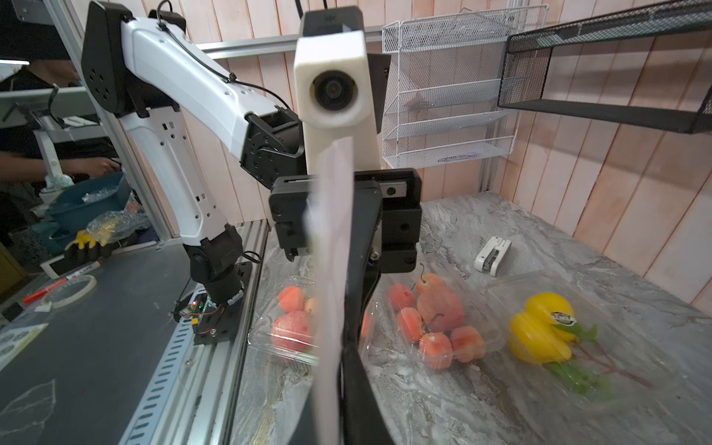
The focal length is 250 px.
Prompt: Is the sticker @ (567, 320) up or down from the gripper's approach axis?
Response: It's down.

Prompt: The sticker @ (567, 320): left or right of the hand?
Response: Easy: right.

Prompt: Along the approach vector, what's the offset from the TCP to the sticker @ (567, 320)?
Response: 17.0 centimeters or so.

